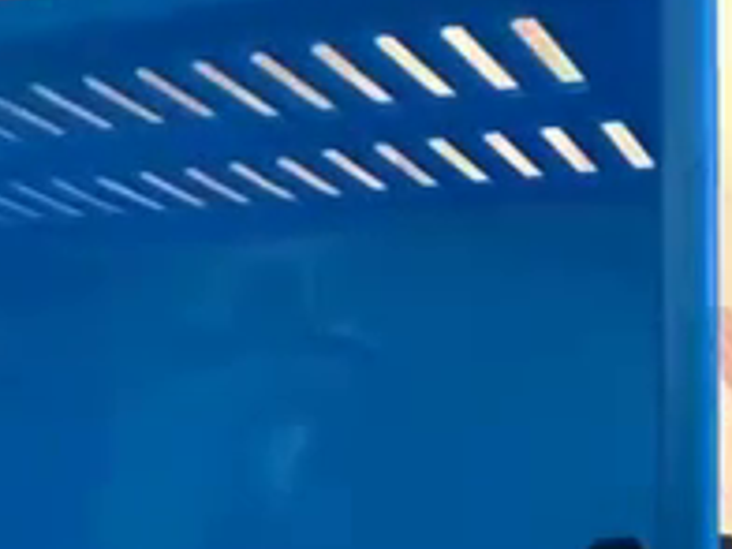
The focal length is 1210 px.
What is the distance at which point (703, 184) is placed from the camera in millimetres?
90

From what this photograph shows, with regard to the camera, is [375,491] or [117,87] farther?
[375,491]

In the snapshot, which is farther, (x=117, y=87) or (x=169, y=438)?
(x=169, y=438)

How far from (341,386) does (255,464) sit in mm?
17

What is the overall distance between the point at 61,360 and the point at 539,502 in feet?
0.252

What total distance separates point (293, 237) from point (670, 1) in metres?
0.090

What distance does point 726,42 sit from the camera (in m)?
0.267

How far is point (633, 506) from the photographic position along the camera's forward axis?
0.149 meters

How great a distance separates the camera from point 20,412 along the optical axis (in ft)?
0.626

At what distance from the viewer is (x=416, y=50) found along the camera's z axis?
123mm

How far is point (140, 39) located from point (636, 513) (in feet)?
0.263

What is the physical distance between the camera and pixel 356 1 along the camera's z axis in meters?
0.113

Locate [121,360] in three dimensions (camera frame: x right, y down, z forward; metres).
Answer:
(-0.035, 0.013, 0.185)

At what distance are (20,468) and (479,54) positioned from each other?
104 mm

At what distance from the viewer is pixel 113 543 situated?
0.181 meters

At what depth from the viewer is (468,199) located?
16.4 centimetres

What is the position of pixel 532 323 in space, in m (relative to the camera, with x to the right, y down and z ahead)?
(0.022, 0.006, 0.159)

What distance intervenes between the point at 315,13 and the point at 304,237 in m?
0.062

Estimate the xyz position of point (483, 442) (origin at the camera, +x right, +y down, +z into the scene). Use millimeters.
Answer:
(16, 22, 160)

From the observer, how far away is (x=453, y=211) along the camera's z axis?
0.547 feet
